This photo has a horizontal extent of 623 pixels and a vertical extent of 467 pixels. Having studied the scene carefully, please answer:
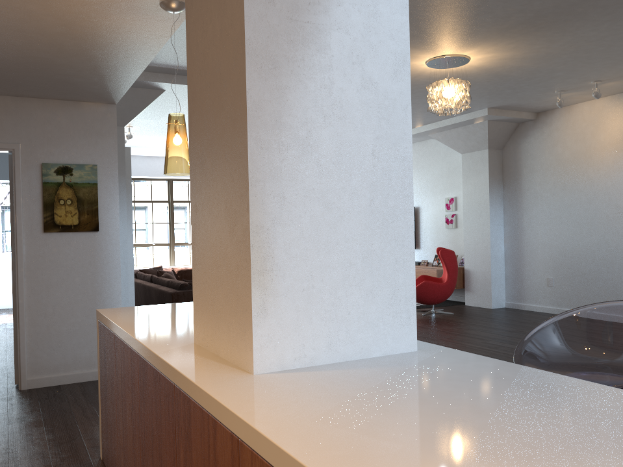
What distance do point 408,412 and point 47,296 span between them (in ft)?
14.6

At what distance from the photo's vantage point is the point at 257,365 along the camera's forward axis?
1685 mm

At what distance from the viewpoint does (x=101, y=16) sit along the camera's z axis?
3186 mm

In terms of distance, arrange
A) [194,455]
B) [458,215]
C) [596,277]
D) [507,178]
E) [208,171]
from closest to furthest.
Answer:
[194,455], [208,171], [596,277], [507,178], [458,215]

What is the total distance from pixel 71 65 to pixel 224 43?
2696mm

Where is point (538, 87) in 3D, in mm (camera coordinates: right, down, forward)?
(2785, -1791, 7098)

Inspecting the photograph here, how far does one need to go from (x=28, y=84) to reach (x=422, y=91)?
451 cm

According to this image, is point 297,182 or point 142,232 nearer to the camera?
point 297,182

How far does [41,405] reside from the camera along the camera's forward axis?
14.4 ft

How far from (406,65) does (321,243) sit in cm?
69

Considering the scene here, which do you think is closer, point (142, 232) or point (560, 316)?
point (560, 316)

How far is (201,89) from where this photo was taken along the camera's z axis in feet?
6.75

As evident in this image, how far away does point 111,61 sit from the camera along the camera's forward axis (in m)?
3.99

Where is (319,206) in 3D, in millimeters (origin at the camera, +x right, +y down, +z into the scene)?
(24, -83, 1789)

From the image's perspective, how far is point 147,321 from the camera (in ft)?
9.15

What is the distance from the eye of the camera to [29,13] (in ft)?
10.2

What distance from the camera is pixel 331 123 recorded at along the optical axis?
71.4 inches

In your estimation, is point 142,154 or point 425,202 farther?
point 142,154

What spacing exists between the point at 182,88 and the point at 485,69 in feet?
10.8

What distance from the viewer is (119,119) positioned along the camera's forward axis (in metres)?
6.45

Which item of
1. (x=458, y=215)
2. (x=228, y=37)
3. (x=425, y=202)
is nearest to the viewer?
(x=228, y=37)

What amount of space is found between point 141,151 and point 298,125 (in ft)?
33.7

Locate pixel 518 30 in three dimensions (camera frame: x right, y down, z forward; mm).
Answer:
(1800, -1766, 5050)
